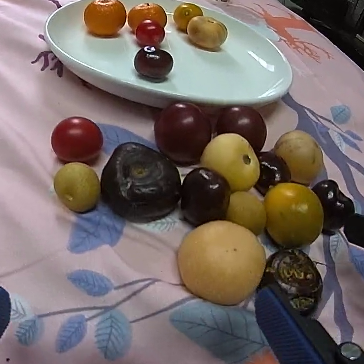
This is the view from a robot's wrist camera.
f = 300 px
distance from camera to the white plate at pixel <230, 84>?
0.292 m
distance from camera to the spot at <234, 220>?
0.169 m
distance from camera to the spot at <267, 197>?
0.182 m
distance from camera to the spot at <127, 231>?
0.165 m
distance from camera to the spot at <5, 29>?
0.291 m
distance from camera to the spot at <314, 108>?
0.318 m
